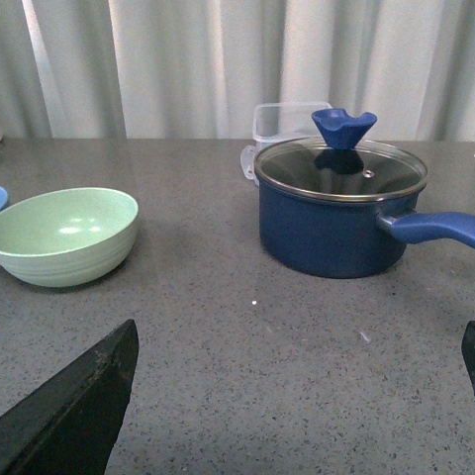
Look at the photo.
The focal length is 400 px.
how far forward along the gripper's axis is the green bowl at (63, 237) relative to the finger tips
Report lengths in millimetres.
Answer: 290 millimetres.
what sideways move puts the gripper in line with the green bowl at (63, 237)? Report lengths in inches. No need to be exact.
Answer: 9 inches to the left.
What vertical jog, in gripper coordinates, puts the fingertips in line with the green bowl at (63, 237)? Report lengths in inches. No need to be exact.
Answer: 5 inches down.
